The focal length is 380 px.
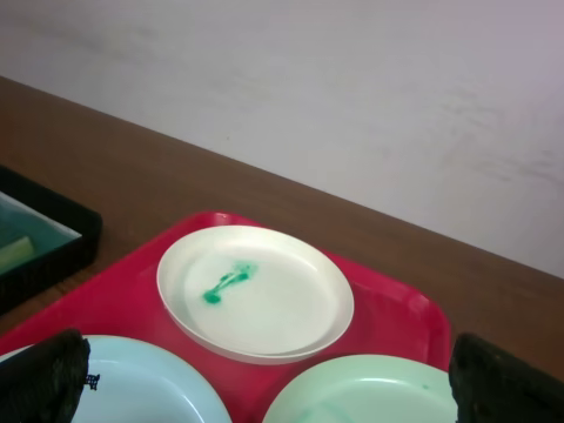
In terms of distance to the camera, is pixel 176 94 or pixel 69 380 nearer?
pixel 69 380

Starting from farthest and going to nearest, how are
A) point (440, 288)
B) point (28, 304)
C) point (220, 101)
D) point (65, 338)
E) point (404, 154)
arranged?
point (220, 101), point (404, 154), point (440, 288), point (28, 304), point (65, 338)

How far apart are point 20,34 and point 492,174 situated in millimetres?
928

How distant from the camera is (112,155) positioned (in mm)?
597

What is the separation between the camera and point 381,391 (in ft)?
0.983

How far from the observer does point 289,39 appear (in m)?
0.583

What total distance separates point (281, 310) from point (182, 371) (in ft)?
0.390

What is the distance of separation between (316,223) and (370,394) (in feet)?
0.925

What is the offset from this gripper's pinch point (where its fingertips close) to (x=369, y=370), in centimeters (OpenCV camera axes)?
(7.4, 9.3, 21.2)

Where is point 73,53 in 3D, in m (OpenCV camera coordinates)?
(-0.415, -0.314, 0.735)

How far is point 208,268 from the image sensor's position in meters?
0.392

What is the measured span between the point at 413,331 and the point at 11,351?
0.345 m

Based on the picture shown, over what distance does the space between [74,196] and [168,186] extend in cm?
12.7

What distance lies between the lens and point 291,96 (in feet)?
2.012

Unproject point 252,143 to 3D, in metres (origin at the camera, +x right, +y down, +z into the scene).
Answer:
(-0.053, -0.119, 0.669)

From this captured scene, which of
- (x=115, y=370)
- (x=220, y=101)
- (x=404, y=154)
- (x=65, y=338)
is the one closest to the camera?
(x=65, y=338)

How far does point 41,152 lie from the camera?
550 mm

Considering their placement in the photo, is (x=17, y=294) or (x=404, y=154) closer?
(x=17, y=294)

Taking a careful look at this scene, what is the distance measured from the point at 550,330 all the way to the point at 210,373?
1.288 feet

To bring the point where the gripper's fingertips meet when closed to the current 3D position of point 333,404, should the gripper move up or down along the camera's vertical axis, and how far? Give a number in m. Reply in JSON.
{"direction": "down", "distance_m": 0.109}

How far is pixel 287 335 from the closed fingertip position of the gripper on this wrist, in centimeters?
25.5

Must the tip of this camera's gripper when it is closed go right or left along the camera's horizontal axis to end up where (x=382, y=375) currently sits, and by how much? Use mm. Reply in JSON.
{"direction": "right", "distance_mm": 84}

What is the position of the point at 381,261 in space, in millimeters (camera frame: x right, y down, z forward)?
(127, 64, 496)

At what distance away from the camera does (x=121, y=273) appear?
349 mm

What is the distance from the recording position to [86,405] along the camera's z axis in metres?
0.241

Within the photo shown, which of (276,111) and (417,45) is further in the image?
(276,111)

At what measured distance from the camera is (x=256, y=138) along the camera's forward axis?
0.662 meters
